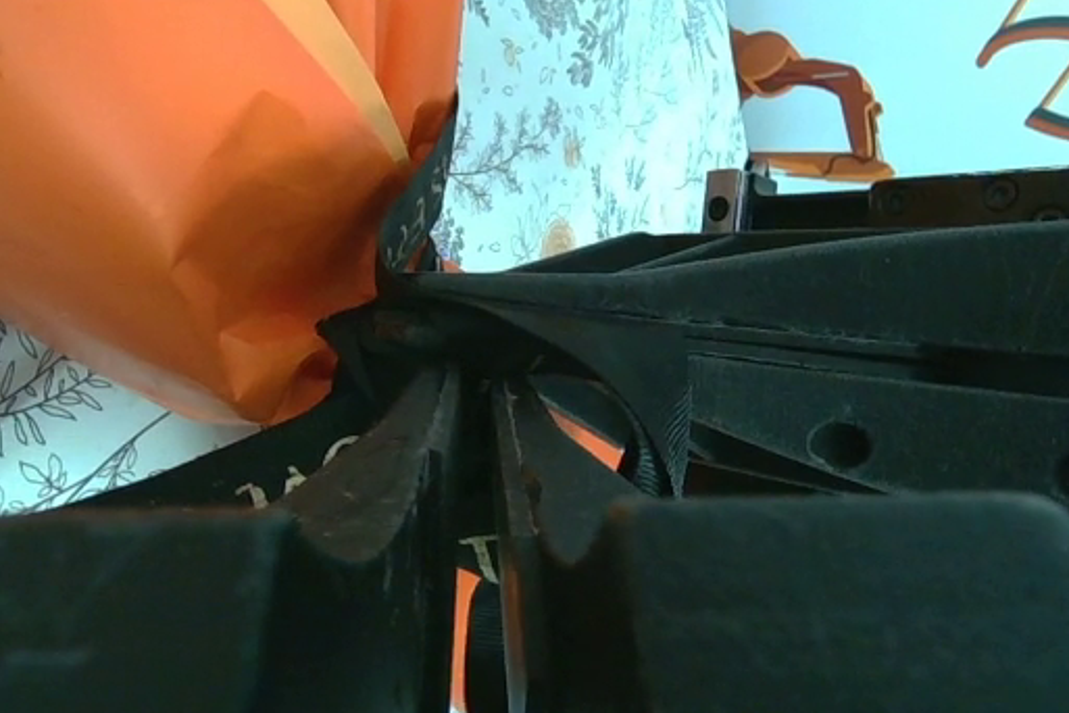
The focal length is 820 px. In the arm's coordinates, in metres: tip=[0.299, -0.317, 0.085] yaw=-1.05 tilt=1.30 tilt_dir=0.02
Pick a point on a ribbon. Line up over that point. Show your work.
Ribbon: pixel (642, 334)
Spot straight below the gripper: (473, 373)
Gap right in the image ≈ 0.000 m
Gap up in the image ≈ 0.007 m
Image right, in the arm's axes = (cos(yaw), sin(yaw)) = (cos(-1.05), sin(-1.05)) = (0.498, -0.867)
Image up, in the arm's axes = (-sin(yaw), cos(yaw)) = (0.867, 0.498)
Move = gap right × image right + gap up × image up = 0.000 × (0.498, -0.867) + 0.007 × (0.867, 0.498) = (0.006, 0.003) m
Target = tip + move = (0.299, -0.317) + (0.006, 0.003) = (0.305, -0.314) m
Distance to move = √(0.006² + 0.003²) = 0.007 m
Lined up to begin with (within 0.02 m)? 0.007 < 0.02, so yes
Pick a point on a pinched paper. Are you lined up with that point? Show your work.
Pinched paper: pixel (123, 82)
Spot straight below the gripper: (473, 373)
Gap right in the image ≈ -0.068 m
Gap up in the image ≈ 0.036 m
Image right, in the arm's axes = (cos(yaw), sin(yaw)) = (cos(-1.05), sin(-1.05)) = (0.498, -0.867)
Image up, in the arm's axes = (-sin(yaw), cos(yaw)) = (0.867, 0.498)
Move = gap right × image right + gap up × image up = -0.068 × (0.498, -0.867) + 0.036 × (0.867, 0.498) = (-0.003, 0.077) m
Target = tip + move = (0.299, -0.317) + (-0.003, 0.077) = (0.296, -0.240) m
Distance to move = √((-0.003)² + 0.077²) = 0.077 m
Lined up (within 0.02 m)? 0.077 ≥ 0.02, so no
